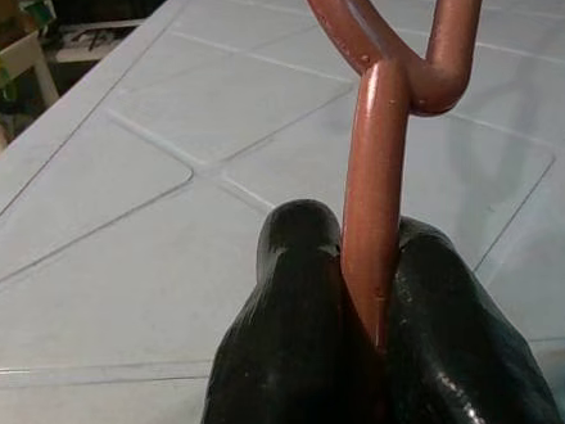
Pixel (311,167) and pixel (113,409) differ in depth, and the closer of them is pixel (113,409).
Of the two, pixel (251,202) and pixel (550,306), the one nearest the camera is pixel (550,306).
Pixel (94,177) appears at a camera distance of 23.8 cm.
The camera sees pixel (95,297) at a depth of 17.0 cm.
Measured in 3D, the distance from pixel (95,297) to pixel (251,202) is 6.9 cm.
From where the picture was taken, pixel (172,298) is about 16.7 cm away.
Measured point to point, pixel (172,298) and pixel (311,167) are 9.1 cm apart.
